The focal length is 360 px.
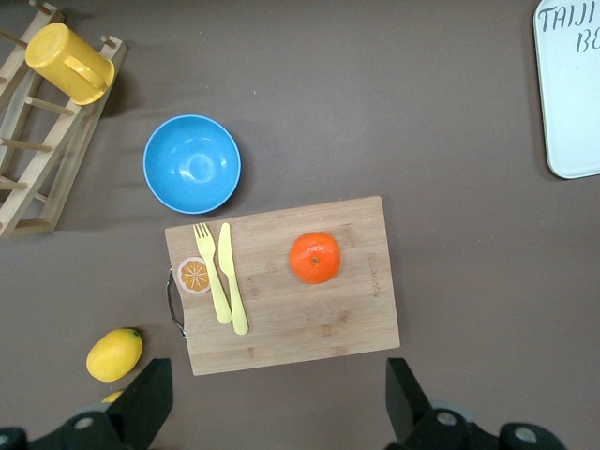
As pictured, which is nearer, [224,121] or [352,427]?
[224,121]

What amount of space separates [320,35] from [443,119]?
0.22m

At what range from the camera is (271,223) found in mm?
545

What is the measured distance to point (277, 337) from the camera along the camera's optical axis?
563 millimetres

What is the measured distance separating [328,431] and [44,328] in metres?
0.48

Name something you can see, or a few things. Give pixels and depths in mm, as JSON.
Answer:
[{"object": "orange", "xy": [315, 258], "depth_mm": 490}]

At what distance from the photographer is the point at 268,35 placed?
53.0 centimetres

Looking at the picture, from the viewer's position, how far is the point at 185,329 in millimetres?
561

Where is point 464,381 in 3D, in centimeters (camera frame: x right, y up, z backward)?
(26.0, -24.5, -58.0)

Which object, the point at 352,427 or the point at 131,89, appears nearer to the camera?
the point at 131,89

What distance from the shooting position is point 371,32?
529 millimetres

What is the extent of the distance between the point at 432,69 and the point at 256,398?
57.8cm

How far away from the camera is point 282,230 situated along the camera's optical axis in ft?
1.79

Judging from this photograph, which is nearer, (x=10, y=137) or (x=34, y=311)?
(x=10, y=137)

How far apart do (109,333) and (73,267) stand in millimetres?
117

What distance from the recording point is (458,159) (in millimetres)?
547

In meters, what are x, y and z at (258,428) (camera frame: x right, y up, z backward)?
(-0.073, -0.326, -0.589)

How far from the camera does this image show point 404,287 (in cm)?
56.7
